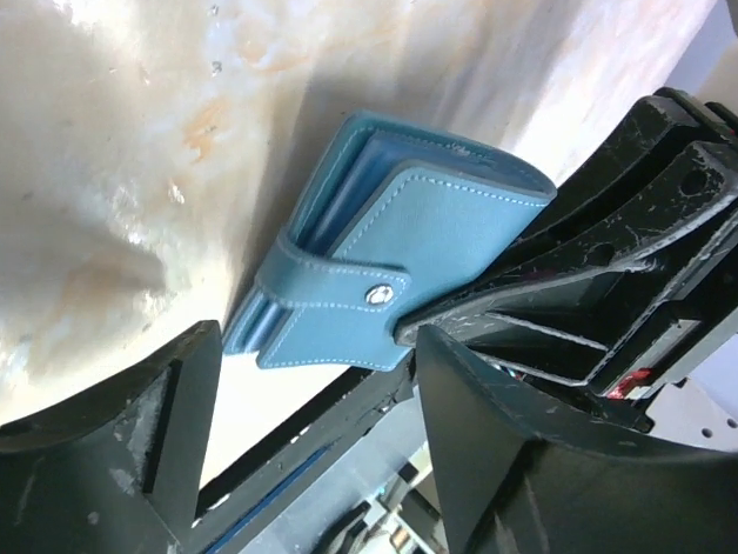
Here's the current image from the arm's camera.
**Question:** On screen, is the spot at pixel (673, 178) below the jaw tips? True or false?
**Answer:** false

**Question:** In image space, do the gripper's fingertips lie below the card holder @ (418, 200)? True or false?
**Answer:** true

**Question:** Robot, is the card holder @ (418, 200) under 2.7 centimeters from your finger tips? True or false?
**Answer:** false

